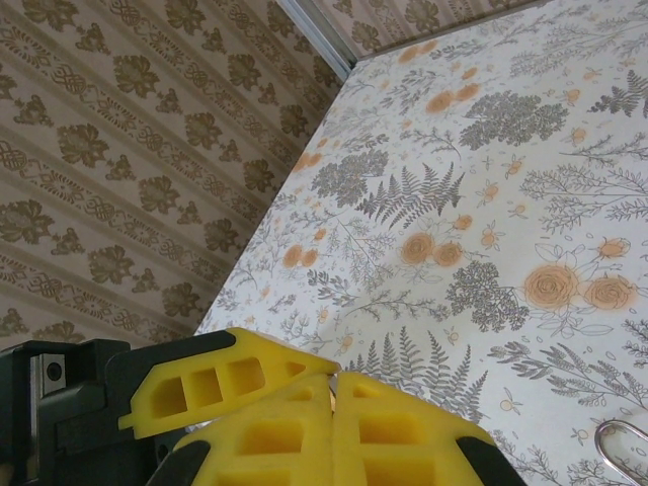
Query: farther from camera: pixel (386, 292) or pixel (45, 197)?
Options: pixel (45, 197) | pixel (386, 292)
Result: pixel (45, 197)
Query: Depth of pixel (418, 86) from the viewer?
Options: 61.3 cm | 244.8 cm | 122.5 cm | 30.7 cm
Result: 61.3 cm
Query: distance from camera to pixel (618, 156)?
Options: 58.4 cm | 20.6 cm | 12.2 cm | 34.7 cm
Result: 34.7 cm
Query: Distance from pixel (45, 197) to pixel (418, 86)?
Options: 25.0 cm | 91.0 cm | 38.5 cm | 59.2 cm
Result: 59.2 cm
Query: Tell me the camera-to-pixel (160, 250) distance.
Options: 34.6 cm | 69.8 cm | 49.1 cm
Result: 69.8 cm
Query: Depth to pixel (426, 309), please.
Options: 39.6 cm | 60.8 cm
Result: 39.6 cm
